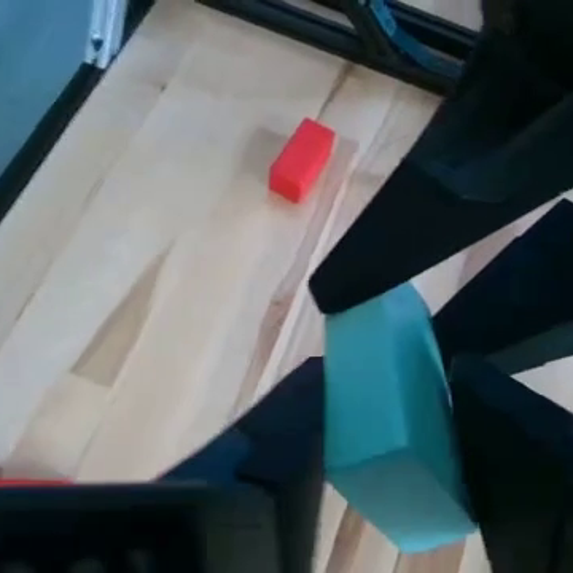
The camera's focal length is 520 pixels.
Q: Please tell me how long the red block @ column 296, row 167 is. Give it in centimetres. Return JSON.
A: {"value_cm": 6.7}
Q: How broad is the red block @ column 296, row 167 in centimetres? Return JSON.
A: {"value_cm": 3.5}
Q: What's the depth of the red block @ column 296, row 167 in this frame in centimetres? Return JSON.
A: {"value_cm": 40.9}
